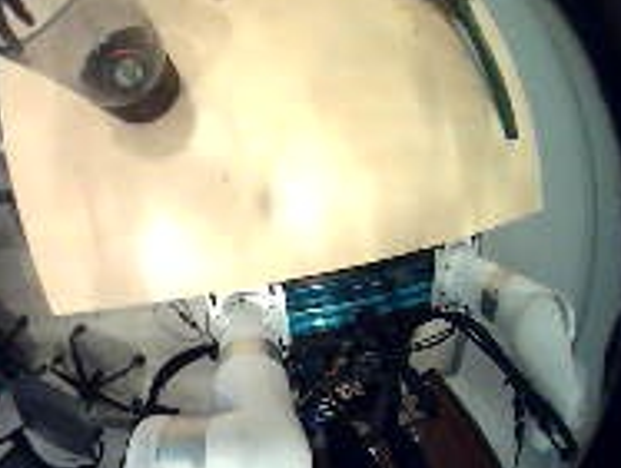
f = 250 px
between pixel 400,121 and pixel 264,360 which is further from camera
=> Pixel 400,121, I'd say.
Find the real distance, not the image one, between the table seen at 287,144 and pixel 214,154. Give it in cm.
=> About 10.8 centimeters.
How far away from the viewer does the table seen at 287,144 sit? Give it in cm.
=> I'd estimate 36.5 centimeters.
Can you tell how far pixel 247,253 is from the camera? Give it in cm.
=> Approximately 37.3 centimeters.
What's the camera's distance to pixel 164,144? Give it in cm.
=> Approximately 30.9 centimeters.
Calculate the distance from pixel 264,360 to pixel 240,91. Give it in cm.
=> Roughly 36.9 centimeters in a straight line.
